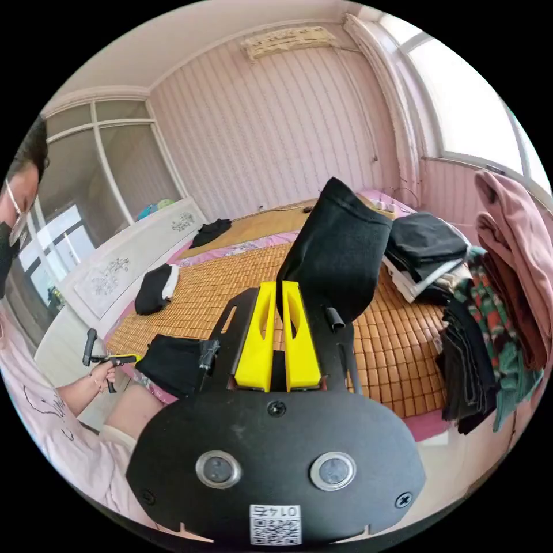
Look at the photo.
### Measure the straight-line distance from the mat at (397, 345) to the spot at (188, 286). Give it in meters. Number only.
0.96

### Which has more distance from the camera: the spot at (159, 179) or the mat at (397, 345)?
spot at (159, 179)

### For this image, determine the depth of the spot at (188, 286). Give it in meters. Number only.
0.83

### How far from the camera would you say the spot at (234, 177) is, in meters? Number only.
1.51

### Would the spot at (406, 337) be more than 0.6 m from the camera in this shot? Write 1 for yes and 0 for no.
0

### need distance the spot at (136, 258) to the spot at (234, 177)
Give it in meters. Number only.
1.28

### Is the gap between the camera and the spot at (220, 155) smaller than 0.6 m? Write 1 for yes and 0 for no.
0

